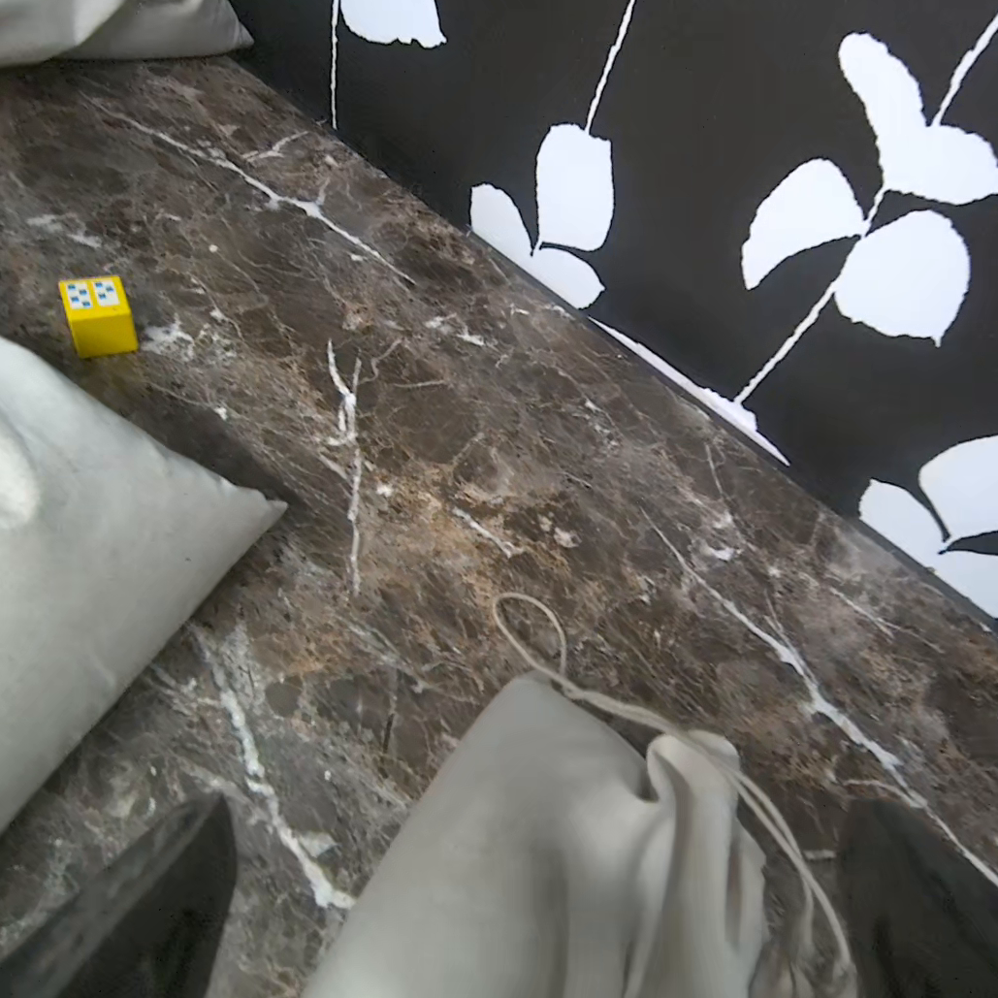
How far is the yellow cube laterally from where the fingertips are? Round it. 24 cm to the left
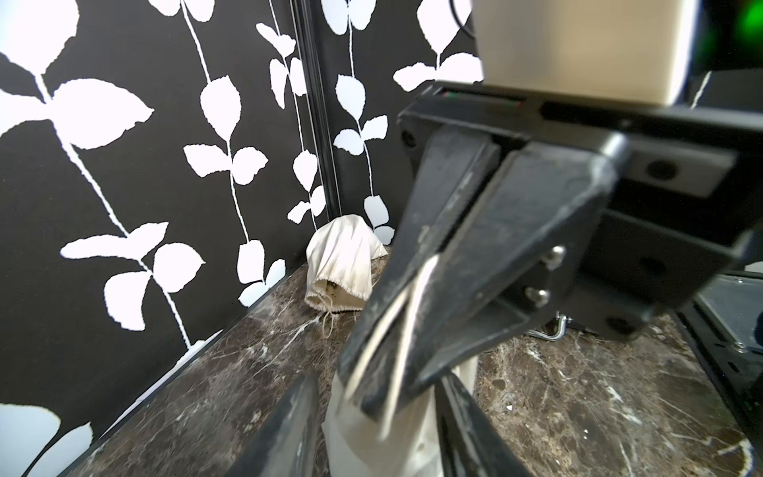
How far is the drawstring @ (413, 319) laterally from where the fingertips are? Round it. 1 cm to the right
